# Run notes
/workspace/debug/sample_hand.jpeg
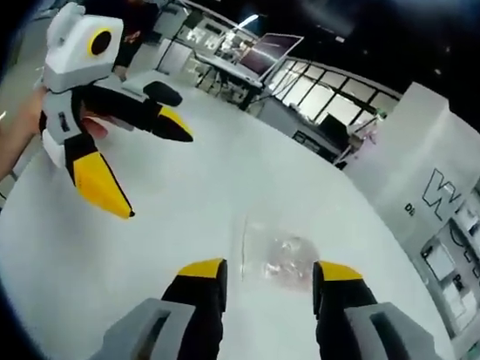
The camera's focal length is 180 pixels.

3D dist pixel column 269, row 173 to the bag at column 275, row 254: 21.3 cm
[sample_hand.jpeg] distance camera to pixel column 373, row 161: 230.6 cm
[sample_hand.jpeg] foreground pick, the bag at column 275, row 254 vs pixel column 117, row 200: pixel column 117, row 200
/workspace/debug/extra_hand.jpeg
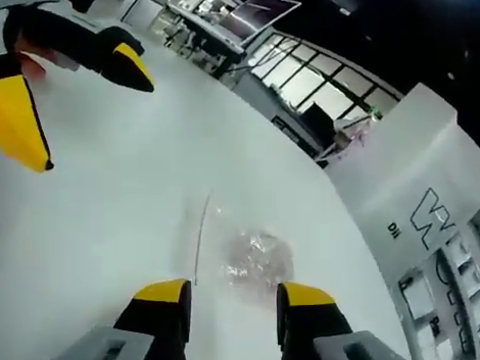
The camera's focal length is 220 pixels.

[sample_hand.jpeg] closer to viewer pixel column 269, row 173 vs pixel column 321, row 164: pixel column 269, row 173
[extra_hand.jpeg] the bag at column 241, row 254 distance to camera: 19.8 cm
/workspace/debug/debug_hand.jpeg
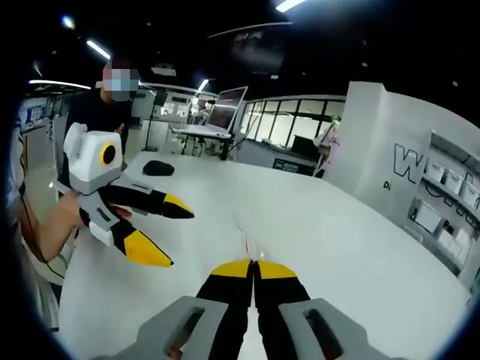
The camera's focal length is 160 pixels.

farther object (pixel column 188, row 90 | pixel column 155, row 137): pixel column 188, row 90
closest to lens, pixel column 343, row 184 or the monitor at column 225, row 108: the monitor at column 225, row 108
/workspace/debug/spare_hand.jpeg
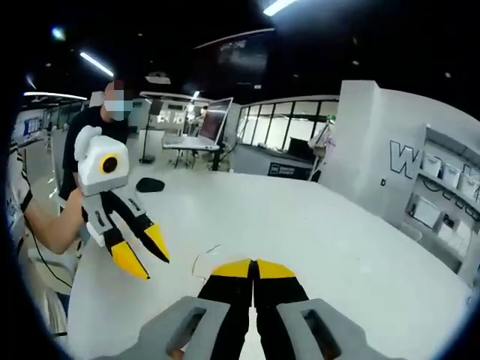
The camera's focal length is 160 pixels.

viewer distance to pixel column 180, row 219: 35.6 cm
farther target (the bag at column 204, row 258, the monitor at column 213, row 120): the monitor
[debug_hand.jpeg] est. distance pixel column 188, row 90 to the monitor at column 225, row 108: 494.3 cm
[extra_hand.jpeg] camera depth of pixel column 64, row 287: 7.2 cm
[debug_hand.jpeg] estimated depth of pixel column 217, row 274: 8.5 cm
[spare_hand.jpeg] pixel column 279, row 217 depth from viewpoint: 49.0 cm
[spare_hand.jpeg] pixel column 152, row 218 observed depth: 32.1 cm
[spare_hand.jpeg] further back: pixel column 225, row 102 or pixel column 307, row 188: pixel column 307, row 188
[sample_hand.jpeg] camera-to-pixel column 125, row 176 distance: 17.9 cm
